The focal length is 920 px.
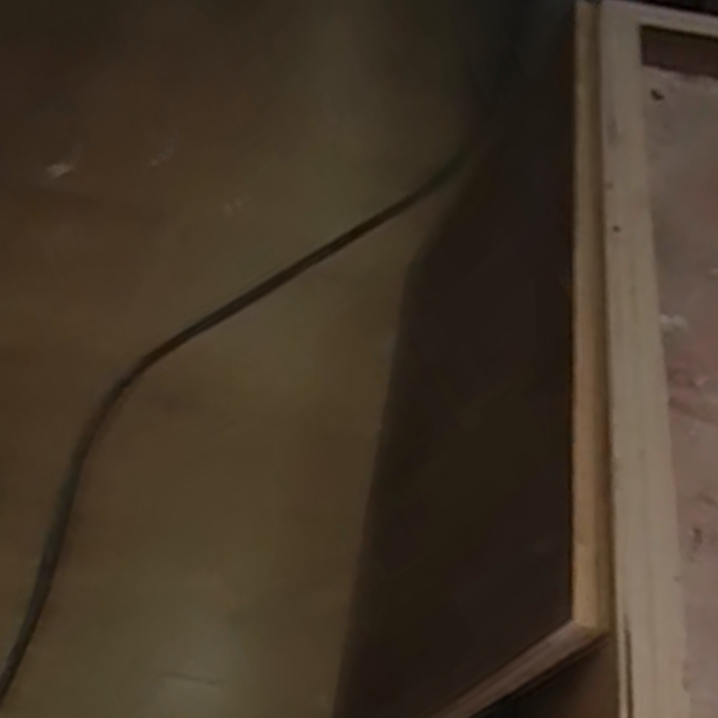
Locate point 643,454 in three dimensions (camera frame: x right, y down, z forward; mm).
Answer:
(162, 54, 523)

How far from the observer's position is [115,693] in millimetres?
791

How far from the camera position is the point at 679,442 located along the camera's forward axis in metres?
0.579

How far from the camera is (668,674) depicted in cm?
43.9

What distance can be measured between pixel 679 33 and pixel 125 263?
0.698 metres

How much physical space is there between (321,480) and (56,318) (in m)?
0.397

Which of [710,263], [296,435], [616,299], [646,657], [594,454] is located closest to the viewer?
[646,657]

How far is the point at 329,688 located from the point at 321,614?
70 millimetres

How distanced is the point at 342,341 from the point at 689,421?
522 mm

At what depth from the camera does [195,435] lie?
945 millimetres

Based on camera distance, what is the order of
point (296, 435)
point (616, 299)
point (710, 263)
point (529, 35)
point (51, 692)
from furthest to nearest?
point (529, 35) > point (296, 435) > point (51, 692) > point (710, 263) > point (616, 299)

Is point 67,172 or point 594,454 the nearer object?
point 594,454

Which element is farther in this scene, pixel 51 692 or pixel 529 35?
pixel 529 35

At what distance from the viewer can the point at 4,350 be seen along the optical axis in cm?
103.2

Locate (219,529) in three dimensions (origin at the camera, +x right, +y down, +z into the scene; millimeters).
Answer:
(-137, 167, 900)

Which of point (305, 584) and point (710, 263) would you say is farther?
point (305, 584)

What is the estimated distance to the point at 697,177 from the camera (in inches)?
29.75

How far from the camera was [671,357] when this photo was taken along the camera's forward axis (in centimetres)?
62.3

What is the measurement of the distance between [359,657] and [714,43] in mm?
617

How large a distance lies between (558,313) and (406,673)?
278 millimetres

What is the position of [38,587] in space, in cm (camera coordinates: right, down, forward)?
(-28.3, 20.1, 81.0)

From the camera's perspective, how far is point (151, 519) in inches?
34.60

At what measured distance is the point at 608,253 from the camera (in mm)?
621
